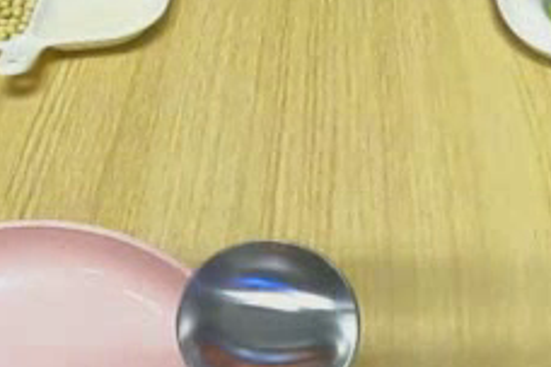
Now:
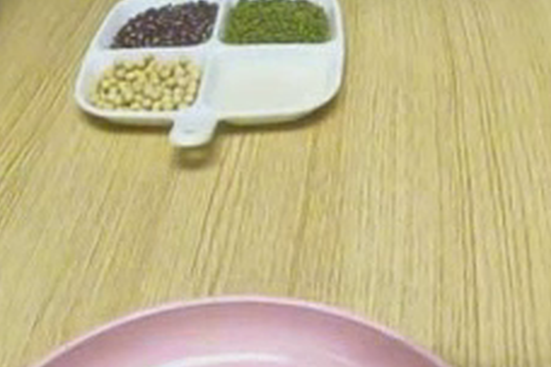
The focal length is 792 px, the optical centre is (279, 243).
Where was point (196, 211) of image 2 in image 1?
[17, 137]
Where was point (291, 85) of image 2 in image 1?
[121, 9]
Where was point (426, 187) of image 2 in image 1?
[241, 109]
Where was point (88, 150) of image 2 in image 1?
out of view
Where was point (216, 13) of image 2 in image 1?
out of view
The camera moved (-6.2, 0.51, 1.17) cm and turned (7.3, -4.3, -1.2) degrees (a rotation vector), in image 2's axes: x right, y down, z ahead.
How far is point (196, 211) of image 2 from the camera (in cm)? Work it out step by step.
Match in image 1: (17, 137)
Lens distortion: too large to triangulate
Depth ≈ 38.6 cm
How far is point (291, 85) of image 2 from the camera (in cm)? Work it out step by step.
Match in image 1: (121, 9)
Lens distortion: too large to triangulate
Depth ≈ 43.4 cm
